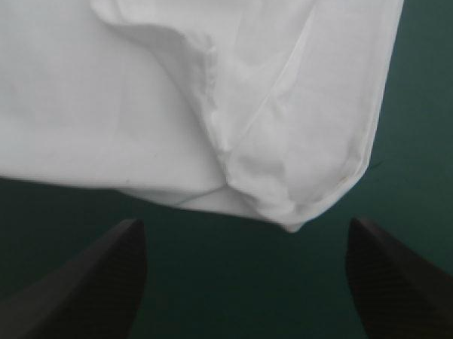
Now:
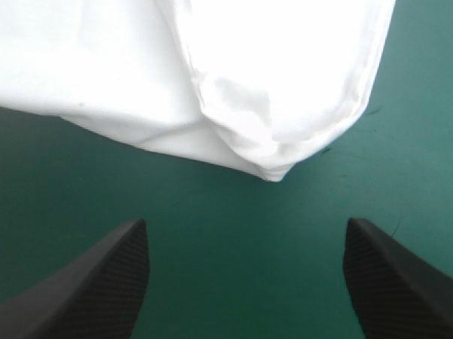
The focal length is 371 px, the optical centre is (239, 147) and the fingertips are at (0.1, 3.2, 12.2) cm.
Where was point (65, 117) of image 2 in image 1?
[115, 190]
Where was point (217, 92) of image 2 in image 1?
[240, 166]
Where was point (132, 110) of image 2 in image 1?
[168, 180]
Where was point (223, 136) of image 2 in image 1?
[248, 201]
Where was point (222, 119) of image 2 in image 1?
[246, 188]
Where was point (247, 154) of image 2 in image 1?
[269, 214]
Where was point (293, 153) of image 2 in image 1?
[308, 212]
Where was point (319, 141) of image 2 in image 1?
[329, 201]
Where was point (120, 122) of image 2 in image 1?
[159, 191]
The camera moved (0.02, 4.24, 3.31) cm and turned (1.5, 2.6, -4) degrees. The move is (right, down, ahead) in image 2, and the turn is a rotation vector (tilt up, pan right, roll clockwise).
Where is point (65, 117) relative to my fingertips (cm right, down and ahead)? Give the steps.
In image 1: (115, 190)
Lens distortion: small
Corrected for the turn = (115, 190) rotated by (-1.5, -2.6, 4) degrees = (92, 191)
Shift in y = 191 - 117 = 74 px
Pixels from centre = 191 - 147 = 44 px
Depth = (focal length * move down - pixels from centre * move ahead) / shift = (371 * 4.24 - 44 * 3.31) / 74 = (1573.04 - 145.64) / 74 = 1427.4 / 74 = 19.3 cm
Right of the camera = (x - centre x) * depth / focal length = (65 - 239) * 19.3 / 371 = -9.1 cm
Down from the camera = (y - centre y) * depth / focal length = (117 - 147) * 19.3 / 371 = -1.6 cm
Offset = (right, down, depth) - fingertips = (-9.1, -1.6, 19.3) - (0.1, 3.2, 12.2) = (-9.2, -4.8, 7.1) cm
Between the fingers? no
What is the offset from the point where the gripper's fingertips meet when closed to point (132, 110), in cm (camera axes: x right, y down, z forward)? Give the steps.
In image 1: (168, 180)
Lens distortion: small
Corrected for the turn = (168, 180) rotated by (-1.5, -2.6, 4) degrees = (148, 184)
Shift in y = 184 - 110 = 74 px
Pixels from centre = 184 - 147 = 37 px
Depth = (focal length * move down - pixels from centre * move ahead) / shift = (371 * 4.24 - 37 * 3.31) / 74 = (1573.04 - 122.47) / 74 = 1450.57 / 74 = 19.6 cm
Right of the camera = (x - centre x) * depth / focal length = (132 - 239) * 19.6 / 371 = -5.7 cm
Down from the camera = (y - centre y) * depth / focal length = (110 - 147) * 19.6 / 371 = -2.0 cm
Offset = (right, down, depth) - fingertips = (-5.7, -2.0, 19.6) - (0.1, 3.2, 12.2) = (-5.8, -5.2, 7.4) cm
Between the fingers? no
